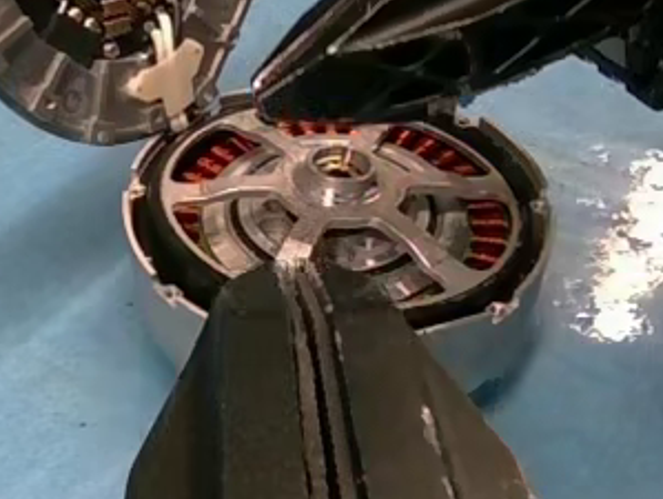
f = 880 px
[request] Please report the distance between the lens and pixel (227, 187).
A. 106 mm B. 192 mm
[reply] B.
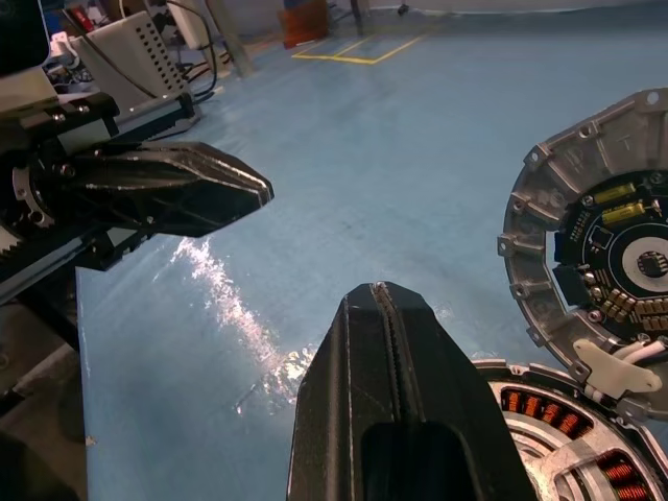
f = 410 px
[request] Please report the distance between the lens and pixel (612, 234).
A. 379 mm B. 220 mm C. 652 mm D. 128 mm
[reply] D.
